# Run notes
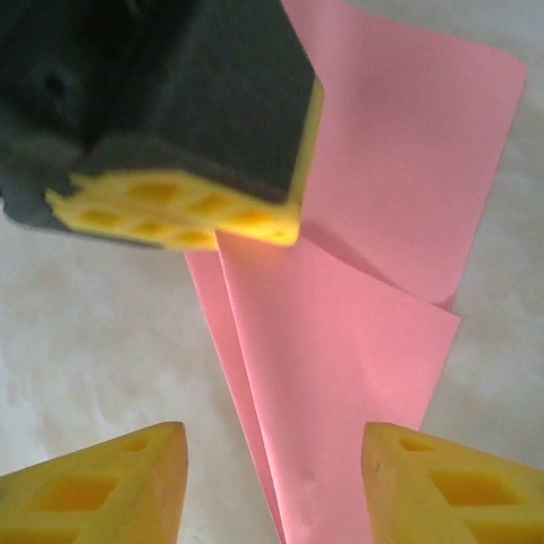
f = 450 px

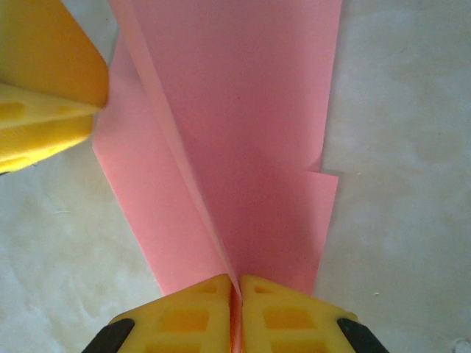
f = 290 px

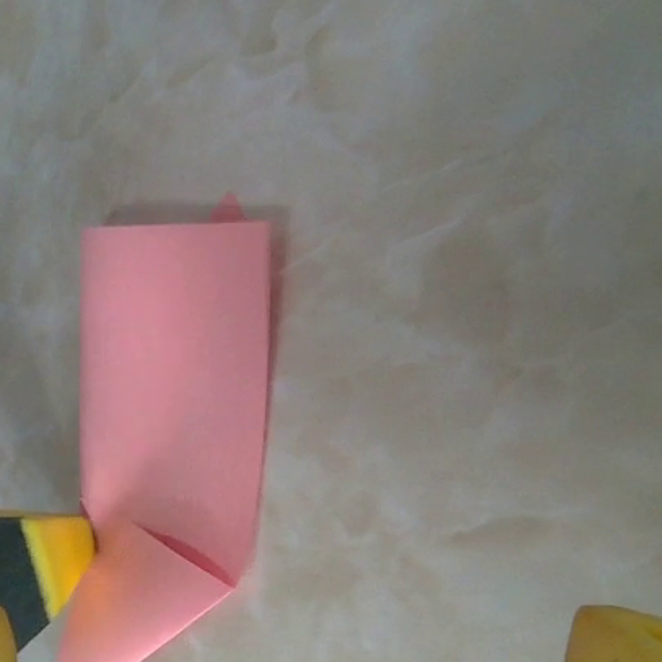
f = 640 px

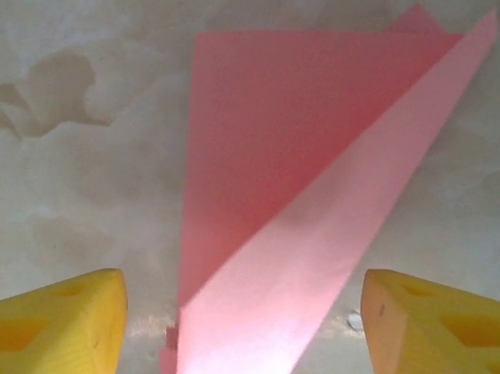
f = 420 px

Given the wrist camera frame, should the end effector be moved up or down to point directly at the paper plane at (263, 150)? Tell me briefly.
Go up to aim at the paper plane at (263, 150).
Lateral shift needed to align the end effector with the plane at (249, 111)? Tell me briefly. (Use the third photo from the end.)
About 4 mm right.
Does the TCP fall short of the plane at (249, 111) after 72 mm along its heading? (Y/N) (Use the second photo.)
N.
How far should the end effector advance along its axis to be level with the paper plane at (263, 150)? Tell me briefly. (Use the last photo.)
Around 46 mm to go.
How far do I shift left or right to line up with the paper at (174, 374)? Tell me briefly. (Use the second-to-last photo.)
It comes to 36 mm left.
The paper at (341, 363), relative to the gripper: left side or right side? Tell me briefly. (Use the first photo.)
It's right for the paper at (341, 363).
